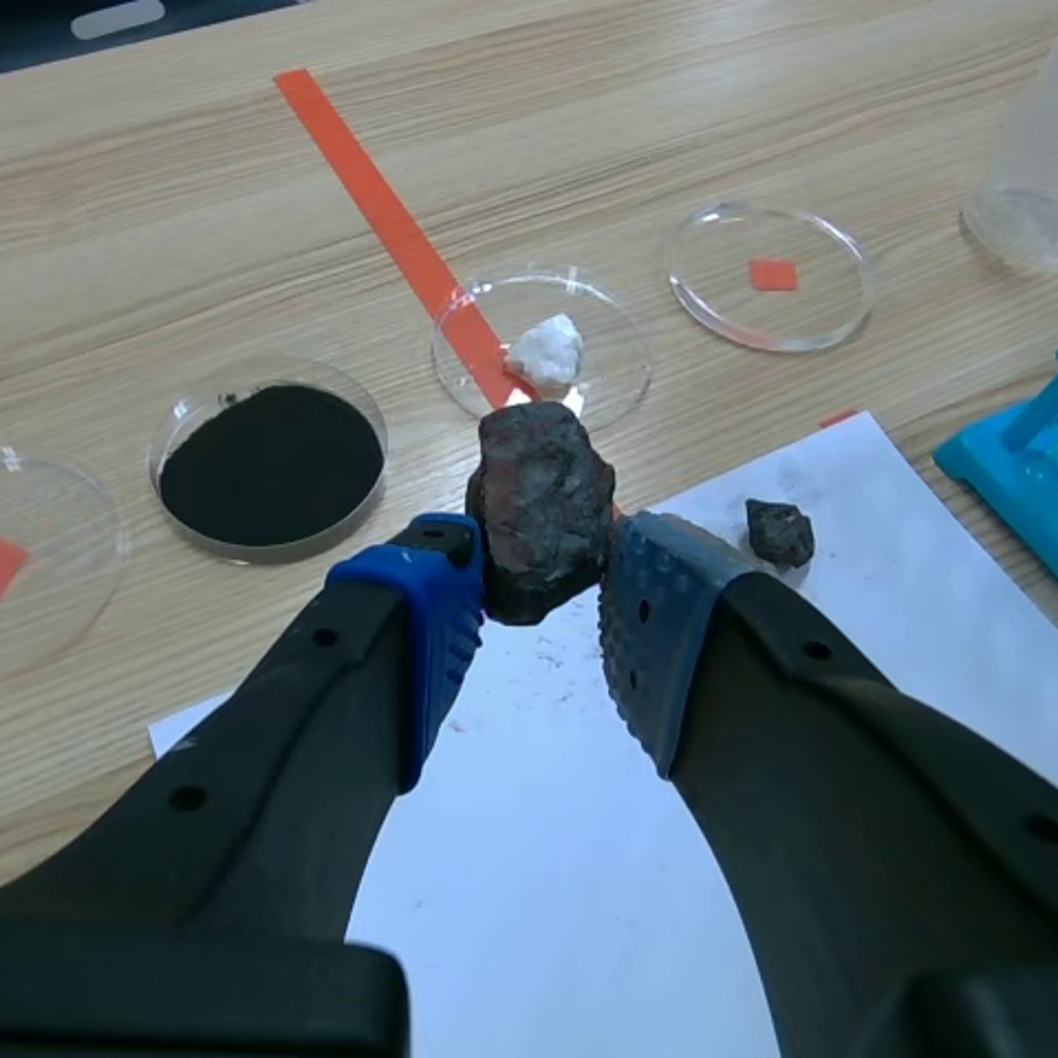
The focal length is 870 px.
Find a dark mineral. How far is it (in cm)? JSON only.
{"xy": [779, 530], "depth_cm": 30.0}
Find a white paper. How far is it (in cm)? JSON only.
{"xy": [549, 898], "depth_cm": 25.2}
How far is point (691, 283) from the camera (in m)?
0.387
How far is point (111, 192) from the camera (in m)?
0.406
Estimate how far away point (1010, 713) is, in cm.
28.7
